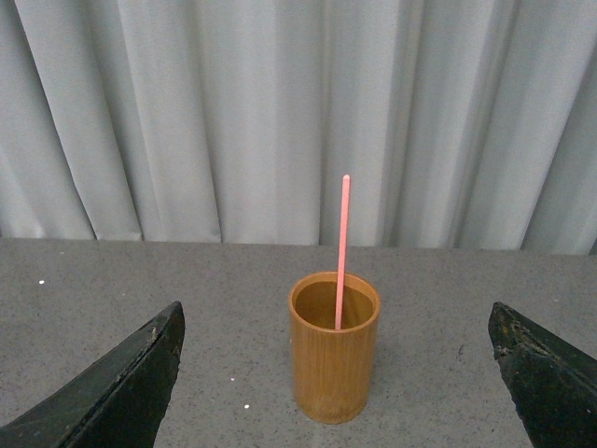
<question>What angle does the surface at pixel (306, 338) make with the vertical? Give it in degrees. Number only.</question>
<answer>1</answer>
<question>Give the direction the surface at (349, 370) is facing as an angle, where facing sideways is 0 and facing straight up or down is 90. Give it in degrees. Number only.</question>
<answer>0</answer>
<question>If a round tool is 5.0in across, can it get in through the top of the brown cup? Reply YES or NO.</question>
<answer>NO.</answer>
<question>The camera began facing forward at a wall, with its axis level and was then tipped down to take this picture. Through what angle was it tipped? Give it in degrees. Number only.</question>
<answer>30</answer>
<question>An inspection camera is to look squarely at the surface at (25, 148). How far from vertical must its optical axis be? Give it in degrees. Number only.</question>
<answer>89</answer>
